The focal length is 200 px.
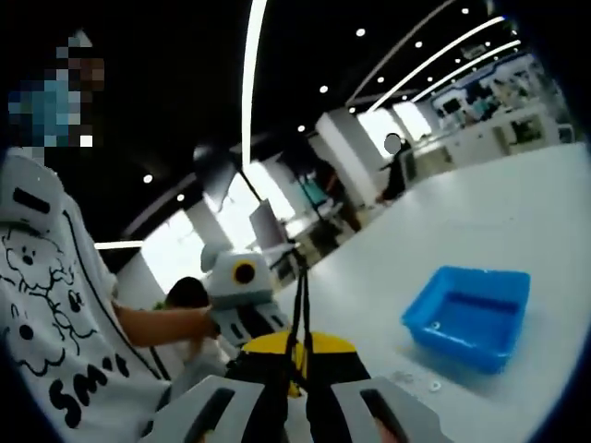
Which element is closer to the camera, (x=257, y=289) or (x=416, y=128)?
(x=257, y=289)

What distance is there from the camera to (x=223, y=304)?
200 mm

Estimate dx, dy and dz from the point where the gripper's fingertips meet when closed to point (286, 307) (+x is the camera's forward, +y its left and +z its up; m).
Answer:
(0.475, 0.040, -0.171)

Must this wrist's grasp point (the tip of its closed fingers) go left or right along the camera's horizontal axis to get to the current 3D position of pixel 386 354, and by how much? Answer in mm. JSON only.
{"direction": "right", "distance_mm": 132}

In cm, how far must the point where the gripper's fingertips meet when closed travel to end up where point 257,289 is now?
10.4

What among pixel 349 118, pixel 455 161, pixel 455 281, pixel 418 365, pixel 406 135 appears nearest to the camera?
pixel 418 365

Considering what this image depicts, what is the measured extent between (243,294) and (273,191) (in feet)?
12.626

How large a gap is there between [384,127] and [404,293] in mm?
5128

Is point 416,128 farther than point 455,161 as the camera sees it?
Yes

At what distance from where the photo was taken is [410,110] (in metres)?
4.222

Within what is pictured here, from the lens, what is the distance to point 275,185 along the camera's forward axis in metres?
3.919

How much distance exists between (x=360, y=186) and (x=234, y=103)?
2.875 m

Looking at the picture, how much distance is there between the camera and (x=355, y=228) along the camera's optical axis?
2.505 meters

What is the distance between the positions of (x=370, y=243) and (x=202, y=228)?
12.546 feet

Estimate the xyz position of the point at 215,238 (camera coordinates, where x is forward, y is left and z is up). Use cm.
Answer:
(383.1, 171.8, -6.3)

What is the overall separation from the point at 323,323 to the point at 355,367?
38.4cm

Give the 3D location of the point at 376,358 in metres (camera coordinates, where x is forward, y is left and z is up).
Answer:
(0.243, -0.122, -0.192)

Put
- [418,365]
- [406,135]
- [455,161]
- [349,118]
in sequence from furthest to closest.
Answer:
[406,135] > [349,118] > [455,161] > [418,365]

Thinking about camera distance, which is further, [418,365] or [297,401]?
[297,401]

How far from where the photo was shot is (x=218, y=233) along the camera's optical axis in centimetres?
384.4

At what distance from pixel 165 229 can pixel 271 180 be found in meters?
2.532

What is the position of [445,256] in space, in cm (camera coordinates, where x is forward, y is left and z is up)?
(34.1, -32.6, -4.5)

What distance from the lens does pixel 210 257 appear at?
21.9 cm

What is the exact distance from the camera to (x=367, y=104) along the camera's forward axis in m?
3.884

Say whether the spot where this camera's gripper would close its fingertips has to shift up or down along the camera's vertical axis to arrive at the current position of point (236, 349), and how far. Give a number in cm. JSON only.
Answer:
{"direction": "down", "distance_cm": 4.1}

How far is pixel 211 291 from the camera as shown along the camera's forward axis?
0.193 meters

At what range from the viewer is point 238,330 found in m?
0.174
